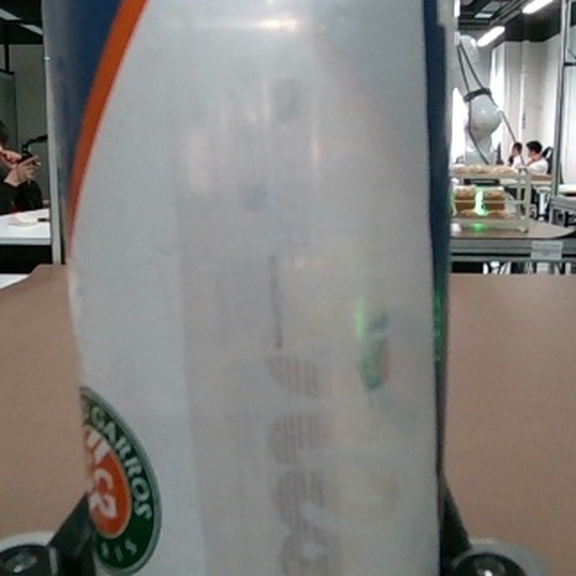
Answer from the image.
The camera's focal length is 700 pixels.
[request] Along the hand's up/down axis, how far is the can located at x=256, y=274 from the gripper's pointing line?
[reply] up: 6.6 centimeters
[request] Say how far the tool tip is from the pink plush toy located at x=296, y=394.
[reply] not in frame
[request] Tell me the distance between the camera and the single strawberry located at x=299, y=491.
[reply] can't see any single strawberry
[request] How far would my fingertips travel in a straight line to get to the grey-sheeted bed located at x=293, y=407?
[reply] not in view
